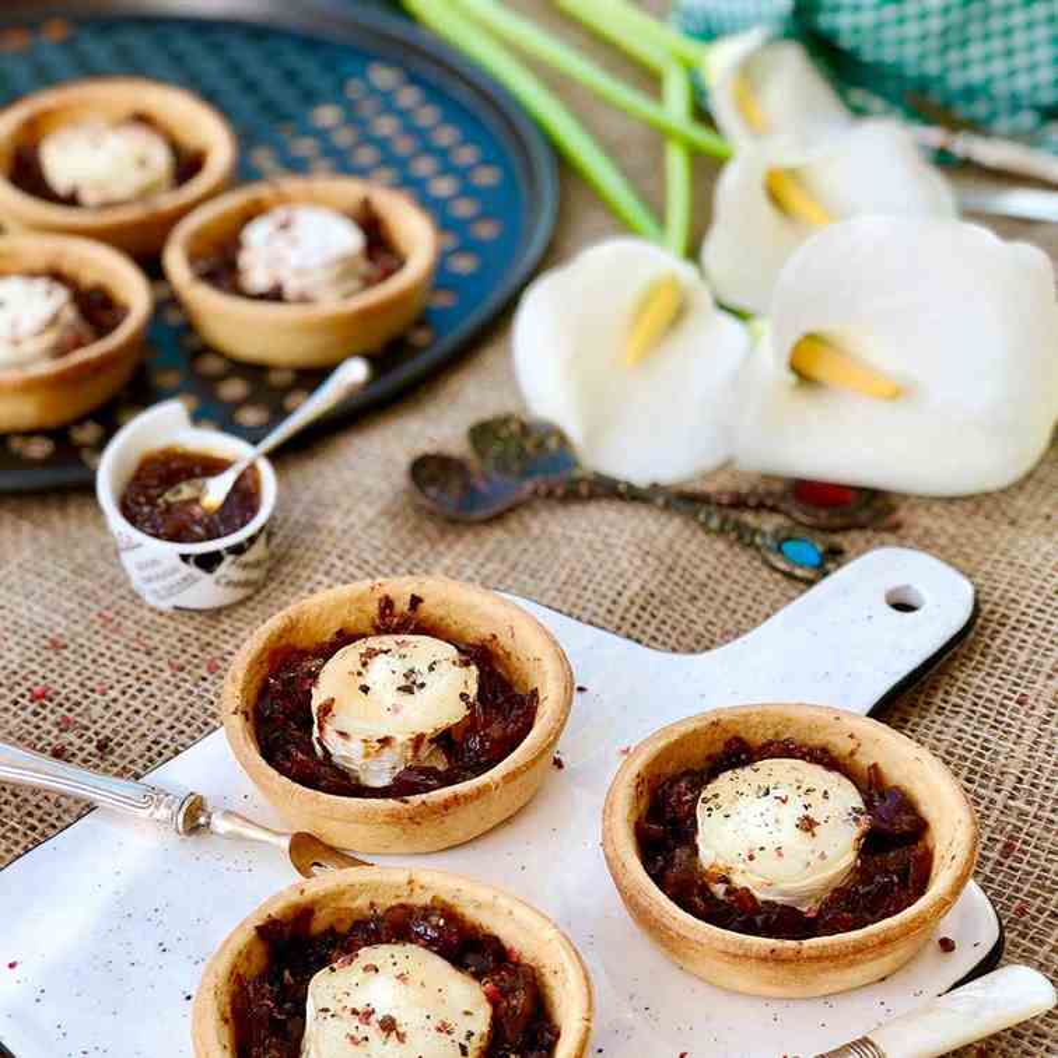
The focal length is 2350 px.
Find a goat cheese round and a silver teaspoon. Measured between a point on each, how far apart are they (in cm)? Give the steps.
Goat cheese round: pixel (781, 830), depth ≈ 52.3 cm
Silver teaspoon: pixel (283, 433), depth ≈ 66.3 cm
Gap across the image ≈ 15.7 cm
Depth gap = 66.3 − 52.3 = 14.0 cm
Total distance = √(gap across the image² + depth gap²) = √(15.7² + 14.0²) = 21.0 cm
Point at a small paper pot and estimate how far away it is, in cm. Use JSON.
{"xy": [182, 560], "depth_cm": 62.7}
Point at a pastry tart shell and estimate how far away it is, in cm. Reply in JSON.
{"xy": [771, 953], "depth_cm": 50.2}
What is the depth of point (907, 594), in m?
0.620
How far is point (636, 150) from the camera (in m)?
0.855
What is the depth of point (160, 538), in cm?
63.3
